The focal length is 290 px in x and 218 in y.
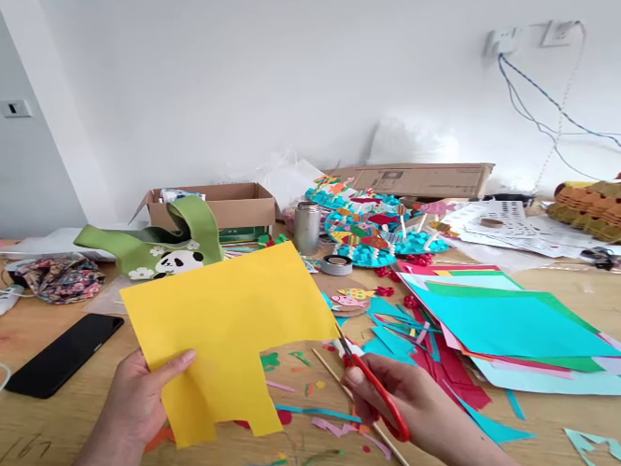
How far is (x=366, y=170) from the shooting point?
1.09 metres

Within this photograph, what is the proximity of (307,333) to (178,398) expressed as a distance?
6.34 inches

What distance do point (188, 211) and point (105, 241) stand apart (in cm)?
16.9

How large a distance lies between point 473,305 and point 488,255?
29.1cm

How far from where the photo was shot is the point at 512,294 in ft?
2.12

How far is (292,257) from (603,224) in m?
0.99

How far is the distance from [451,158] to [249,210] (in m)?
0.71

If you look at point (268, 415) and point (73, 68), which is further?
point (73, 68)

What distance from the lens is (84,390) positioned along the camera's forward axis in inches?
13.78

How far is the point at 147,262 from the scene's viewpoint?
55.1cm

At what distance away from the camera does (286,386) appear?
15.60 inches

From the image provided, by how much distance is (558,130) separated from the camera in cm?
111.9

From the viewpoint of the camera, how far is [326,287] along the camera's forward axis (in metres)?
0.62

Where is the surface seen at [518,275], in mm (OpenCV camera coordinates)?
(432, 120, 746)

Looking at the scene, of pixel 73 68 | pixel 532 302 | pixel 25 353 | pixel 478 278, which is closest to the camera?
pixel 25 353

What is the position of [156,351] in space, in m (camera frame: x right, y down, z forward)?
(-0.169, 0.172, 0.297)

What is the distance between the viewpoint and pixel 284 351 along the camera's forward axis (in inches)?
17.87

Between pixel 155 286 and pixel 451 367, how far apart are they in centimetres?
42.7

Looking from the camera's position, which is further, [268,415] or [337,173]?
[337,173]

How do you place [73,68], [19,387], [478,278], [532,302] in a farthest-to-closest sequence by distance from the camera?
[73,68], [478,278], [532,302], [19,387]

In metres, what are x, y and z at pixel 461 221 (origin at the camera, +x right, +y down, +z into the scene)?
(0.445, -0.051, 1.016)

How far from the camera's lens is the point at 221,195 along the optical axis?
875 mm

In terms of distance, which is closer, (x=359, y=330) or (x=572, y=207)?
(x=359, y=330)
